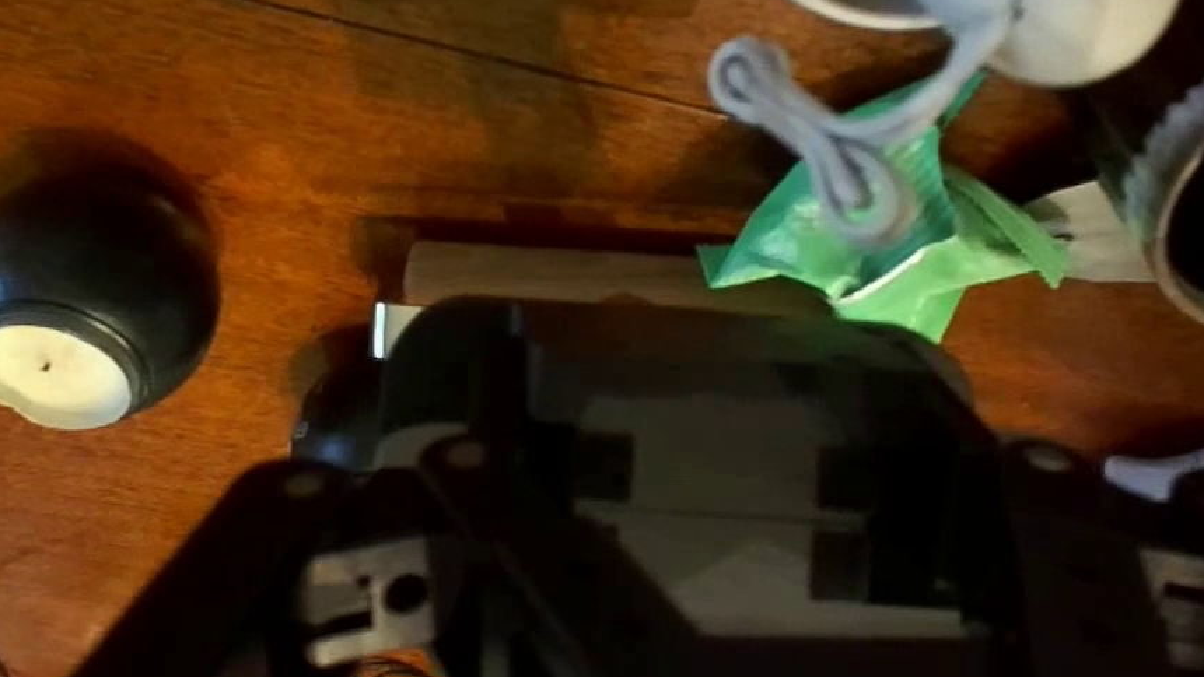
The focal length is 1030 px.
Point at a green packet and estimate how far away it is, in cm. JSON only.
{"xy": [947, 249], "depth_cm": 26.8}
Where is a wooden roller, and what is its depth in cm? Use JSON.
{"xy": [559, 273], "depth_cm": 29.2}
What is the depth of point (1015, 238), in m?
0.267
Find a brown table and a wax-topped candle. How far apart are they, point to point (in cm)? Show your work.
Brown table: pixel (266, 101), depth: about 27.2 cm
Wax-topped candle: pixel (84, 284), depth: about 25.7 cm
Offset across the image: about 6.4 cm
Depth offset = 27.2 - 25.7 = 1.5 cm
Distance = sqrt(offset across the image^2 + depth offset^2) = sqrt(6.4^2 + 1.5^2) = 6.6 cm
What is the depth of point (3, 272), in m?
0.258
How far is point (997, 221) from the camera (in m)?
0.267
